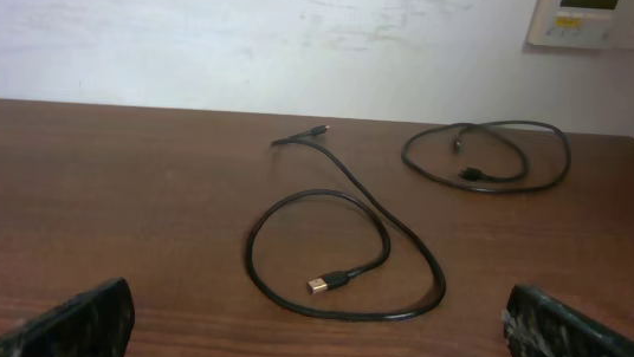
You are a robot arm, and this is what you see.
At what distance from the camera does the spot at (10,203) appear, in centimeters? ~39.4 cm
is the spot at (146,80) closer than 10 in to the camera No
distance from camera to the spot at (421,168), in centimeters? ~50.8 cm
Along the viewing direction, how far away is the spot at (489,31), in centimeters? ~55.0 cm
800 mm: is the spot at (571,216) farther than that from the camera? No
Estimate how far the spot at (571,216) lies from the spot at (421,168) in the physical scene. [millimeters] ~179 mm
